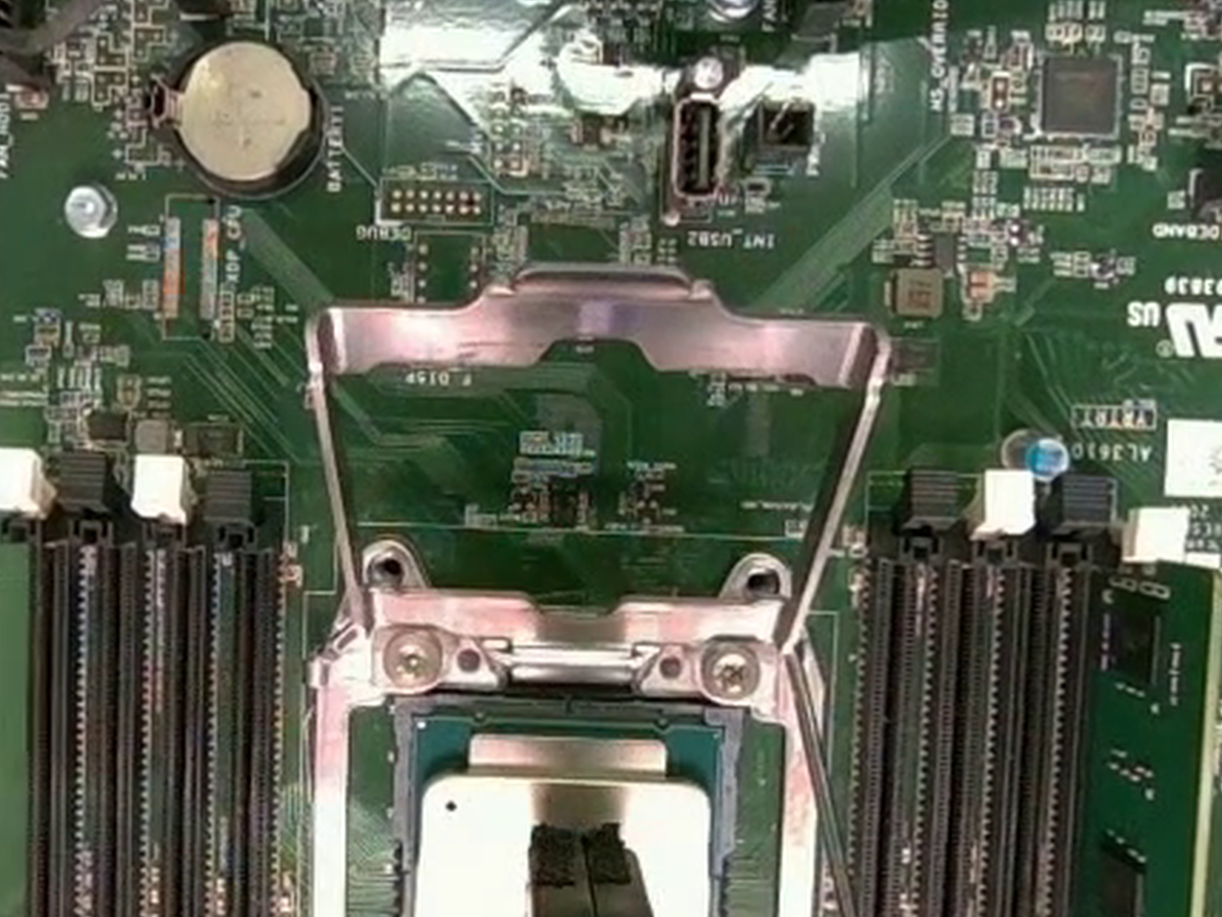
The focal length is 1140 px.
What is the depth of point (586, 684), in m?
0.167
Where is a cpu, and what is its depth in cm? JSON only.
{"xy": [472, 855], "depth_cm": 16.2}
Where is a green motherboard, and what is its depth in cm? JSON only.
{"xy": [989, 221], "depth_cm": 16.8}
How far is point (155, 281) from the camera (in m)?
0.171
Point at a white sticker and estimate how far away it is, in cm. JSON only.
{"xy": [1217, 455], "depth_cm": 16.9}
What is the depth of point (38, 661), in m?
0.170
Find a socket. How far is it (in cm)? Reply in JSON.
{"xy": [412, 809], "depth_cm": 16.7}
